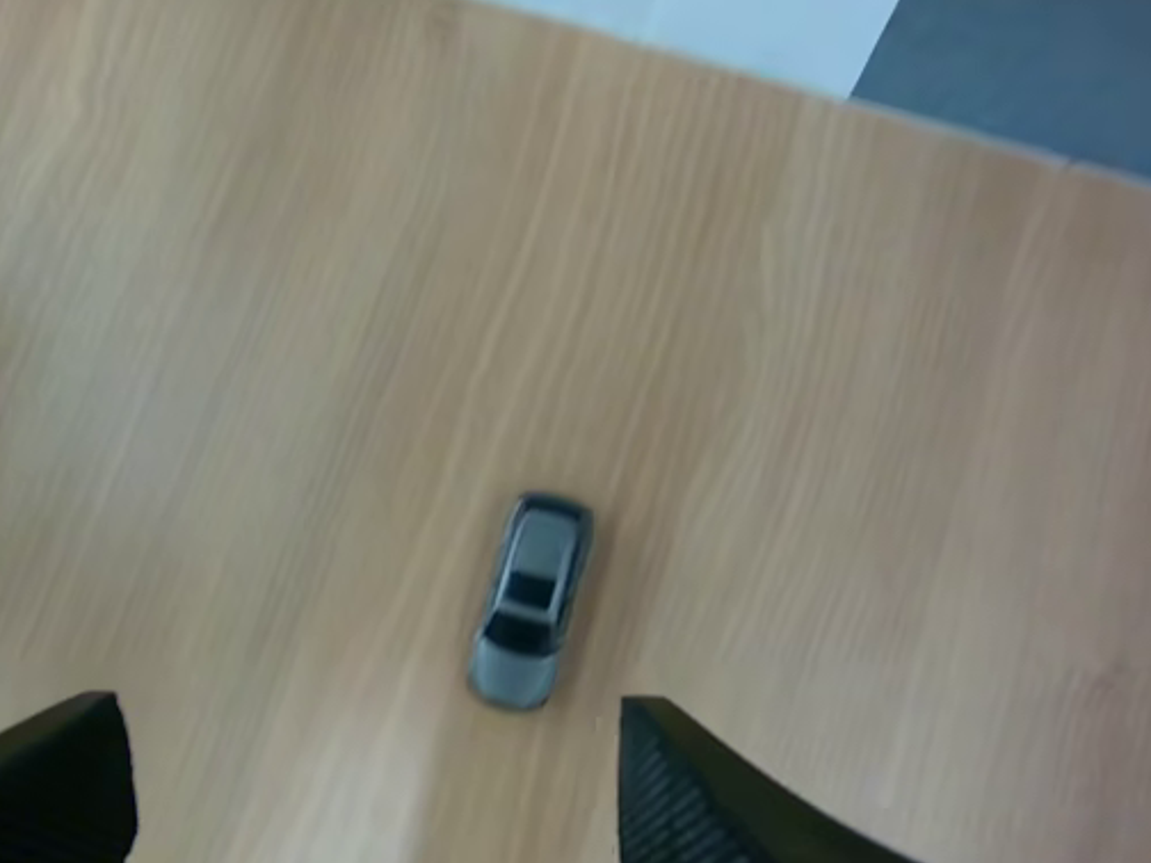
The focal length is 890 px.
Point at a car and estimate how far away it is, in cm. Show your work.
Pixel: (551, 530)
Edges: (502, 706), (558, 497)
Span in pixels = sqrt((558 - 502)^2 + (706 - 497)^2) = 216 px
True span ≈ 6.6 cm
Distance from the camera = focal length * true span / span in pixels = 890 * 6.6 / 216 = 27.2 cm
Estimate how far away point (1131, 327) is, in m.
0.29
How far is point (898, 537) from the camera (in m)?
0.29
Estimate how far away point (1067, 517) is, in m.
0.28
